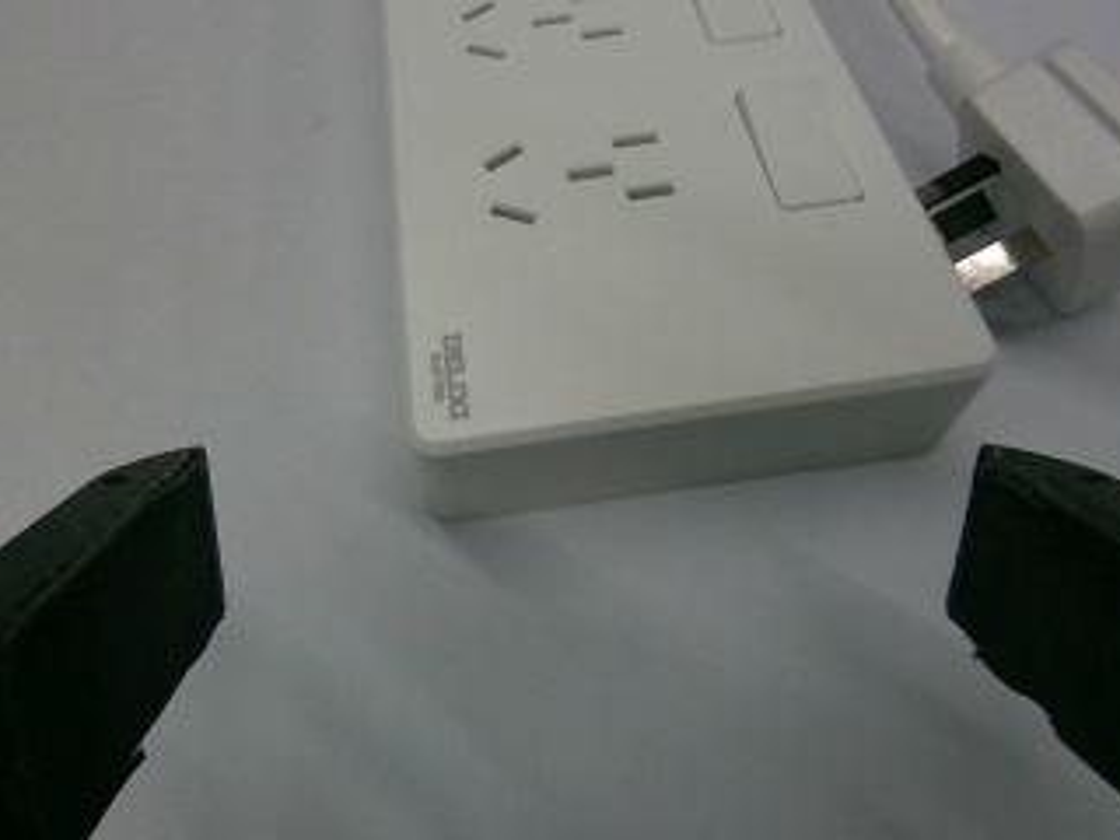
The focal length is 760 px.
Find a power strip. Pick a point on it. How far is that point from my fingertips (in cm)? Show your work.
Where the fingertips would meet: at (572, 478), depth ≈ 11.2 cm
Power strip: at (691, 316), depth ≈ 11.5 cm
Ahead = object depth − fingertip depth = 11.5 − 11.2 = 0.3 cm
Right of the fingertips ≈ 1.8 cm
Down from the fingertips ≈ -2.4 cm
Distance = √(ahead² + right² + down²) = √(0.3² + 1.8² + (-2.4)²) = 3.0 cm
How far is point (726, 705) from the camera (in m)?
0.110
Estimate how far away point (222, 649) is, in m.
0.119
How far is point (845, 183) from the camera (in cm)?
12.5
